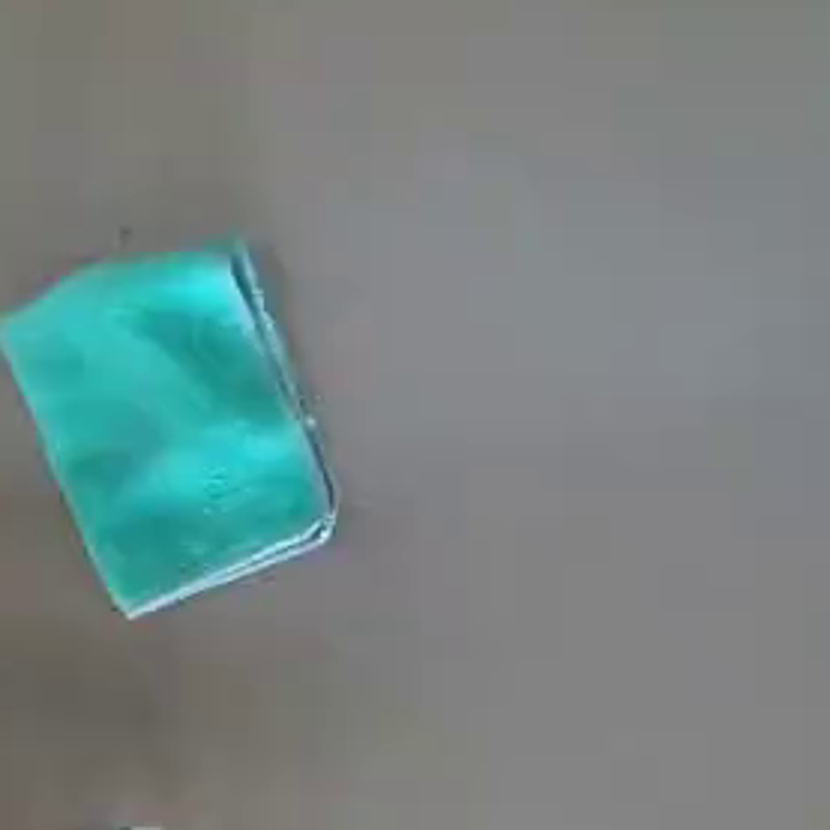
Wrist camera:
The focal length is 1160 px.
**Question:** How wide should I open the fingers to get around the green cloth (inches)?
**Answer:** Around 4.5 inches.

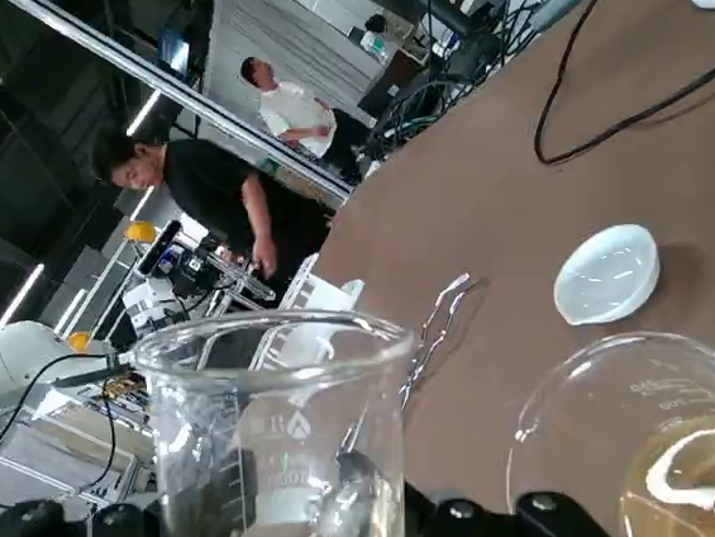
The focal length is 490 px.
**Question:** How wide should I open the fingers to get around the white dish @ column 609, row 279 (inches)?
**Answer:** Around 2.5 inches.

